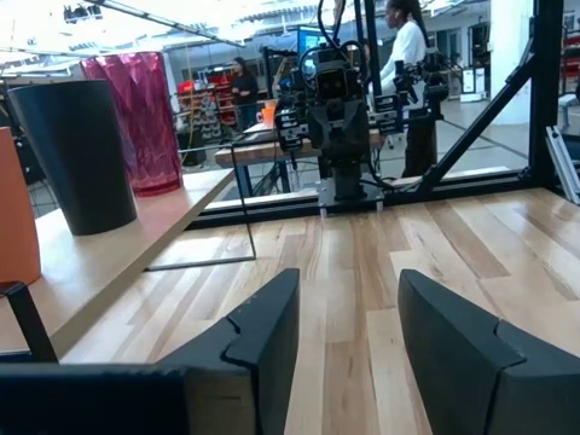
What is the distance between the camera and pixel (306, 239), in cm?
65.8 centimeters
Give me the range from the camera to pixel (534, 127). (Unit: cm)
67.4 centimeters
how far is it pixel (83, 128) to pixel (534, 127)
(Unit: cm)
70.6 centimeters
What is the range offset of pixel (459, 209) behind pixel (83, 128), in cm?
32.8 centimeters
Looking at this photo, what's the depth of pixel (433, 228), in cm?
60.9 centimeters
